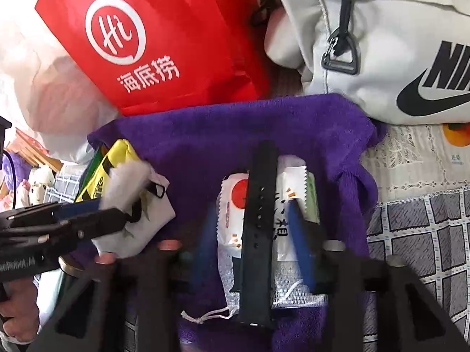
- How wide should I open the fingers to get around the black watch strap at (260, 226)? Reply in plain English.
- To fit around the black watch strap at (260, 226), the fingers should spread 0.020 metres.
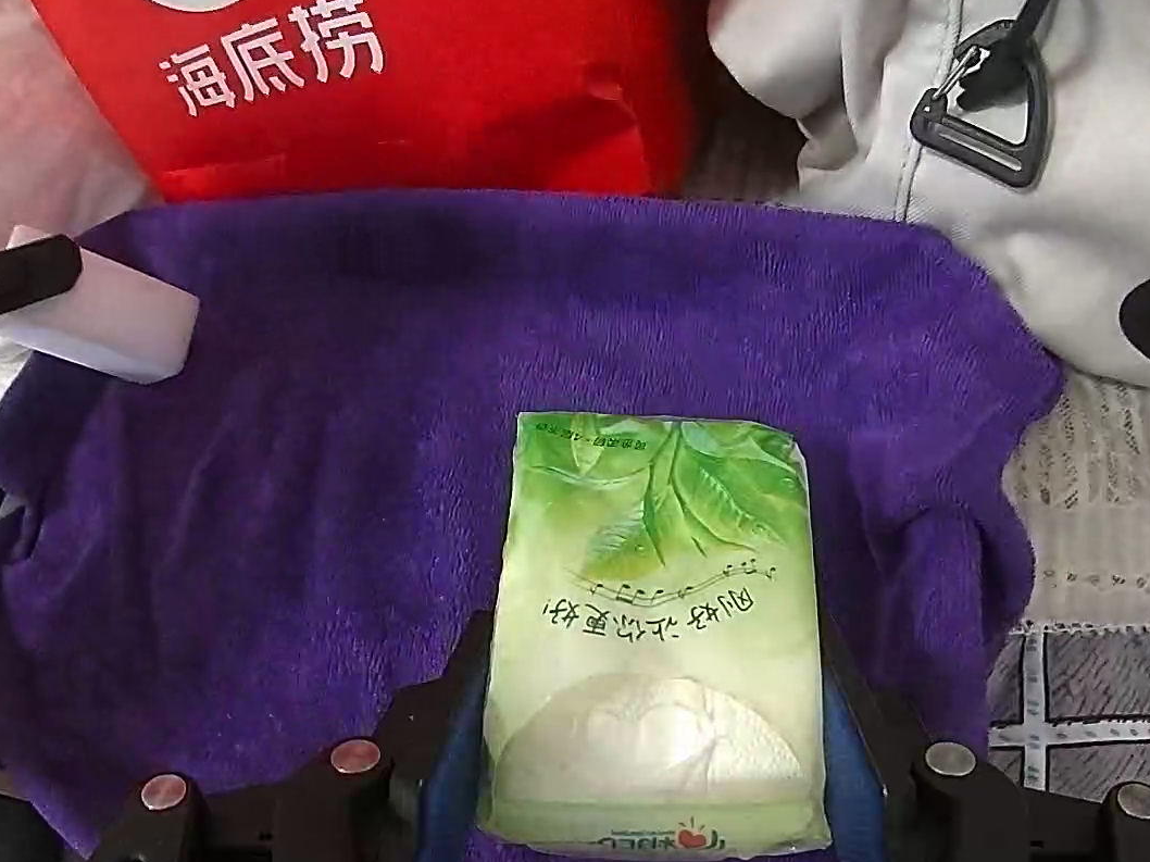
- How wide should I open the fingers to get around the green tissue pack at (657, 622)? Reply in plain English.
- To fit around the green tissue pack at (657, 622), the fingers should spread 0.048 metres.
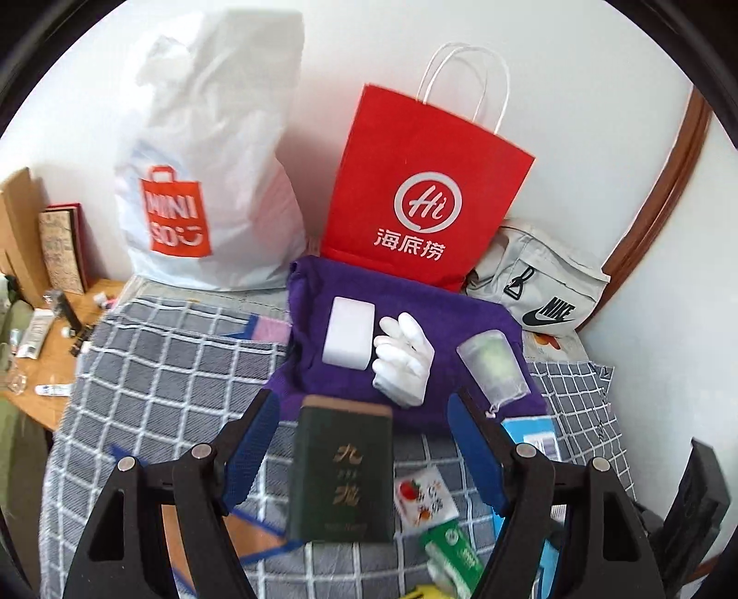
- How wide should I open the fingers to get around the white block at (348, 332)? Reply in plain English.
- To fit around the white block at (348, 332), the fingers should spread 0.051 metres.
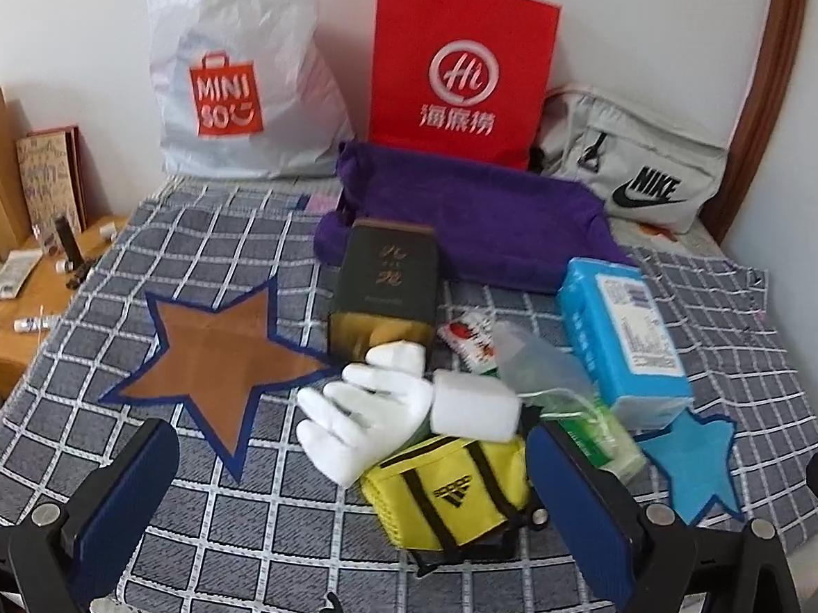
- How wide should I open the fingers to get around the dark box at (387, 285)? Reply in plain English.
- To fit around the dark box at (387, 285), the fingers should spread 0.078 metres.
